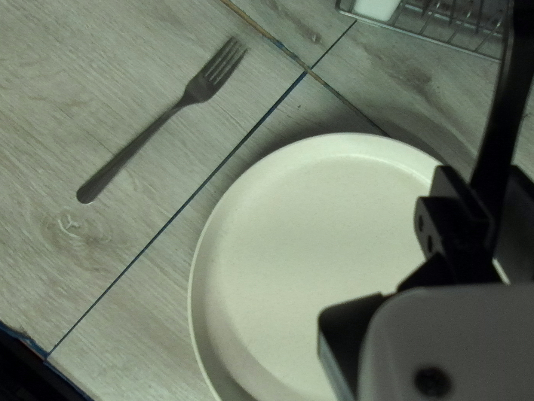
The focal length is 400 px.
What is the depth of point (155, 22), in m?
0.351
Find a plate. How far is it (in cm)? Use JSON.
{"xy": [307, 245], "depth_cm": 33.2}
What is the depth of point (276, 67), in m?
0.358
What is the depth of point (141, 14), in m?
0.351
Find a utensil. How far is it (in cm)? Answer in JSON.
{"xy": [207, 82], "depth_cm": 34.6}
